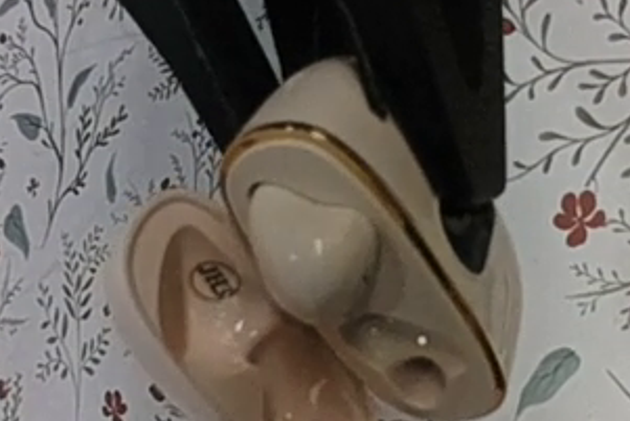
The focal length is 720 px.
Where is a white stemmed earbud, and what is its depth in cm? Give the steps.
Location: (315, 250)
Edge pixels: (250, 242), (371, 278)
Apparent size = sqrt((371 - 250)^2 + (278 - 242)^2) = 126 px
Physical size ≈ 1.5 cm
Depth = focal length * physical size / apparent size = 720 * 1.5 / 126 = 8.6 cm
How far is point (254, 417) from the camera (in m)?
0.090
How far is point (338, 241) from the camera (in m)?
0.080
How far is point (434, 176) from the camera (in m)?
0.089
